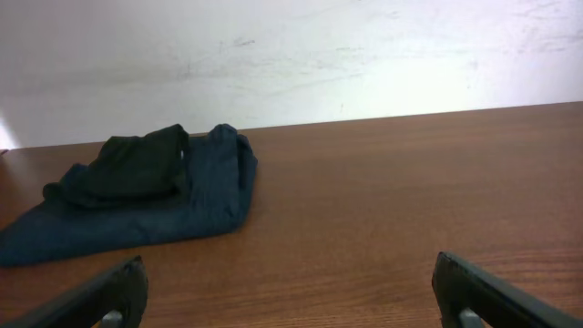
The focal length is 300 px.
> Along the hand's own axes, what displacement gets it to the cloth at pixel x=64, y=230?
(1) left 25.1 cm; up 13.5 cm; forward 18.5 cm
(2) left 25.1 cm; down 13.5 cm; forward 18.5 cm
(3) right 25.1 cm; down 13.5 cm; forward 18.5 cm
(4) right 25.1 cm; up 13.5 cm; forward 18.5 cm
(2)
